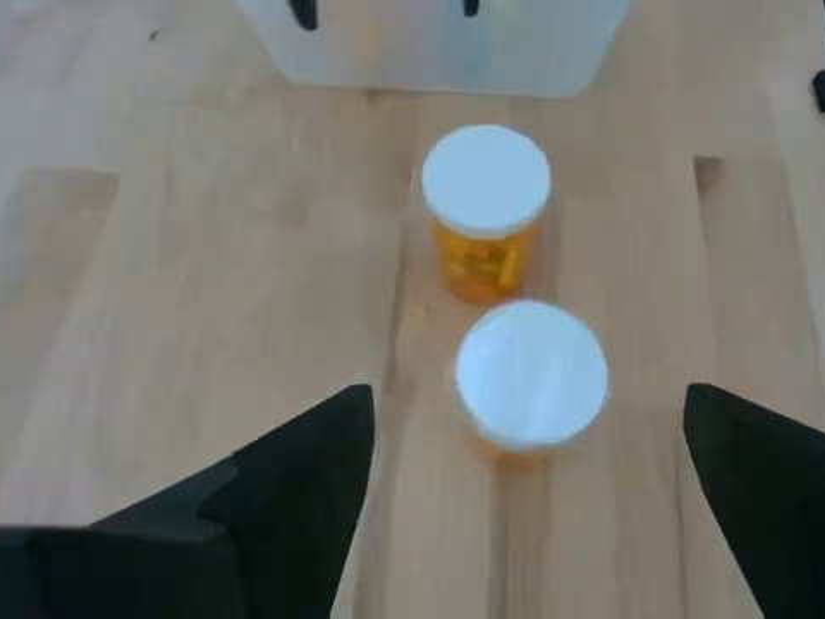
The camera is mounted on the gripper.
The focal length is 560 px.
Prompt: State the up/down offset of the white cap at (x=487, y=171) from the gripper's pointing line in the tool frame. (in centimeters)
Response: up 3.6

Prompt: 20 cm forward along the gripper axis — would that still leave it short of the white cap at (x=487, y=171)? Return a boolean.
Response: False

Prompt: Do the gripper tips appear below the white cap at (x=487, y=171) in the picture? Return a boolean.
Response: True

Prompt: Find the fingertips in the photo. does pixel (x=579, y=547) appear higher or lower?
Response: Lower

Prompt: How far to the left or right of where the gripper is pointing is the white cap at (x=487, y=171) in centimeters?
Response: left 0.9

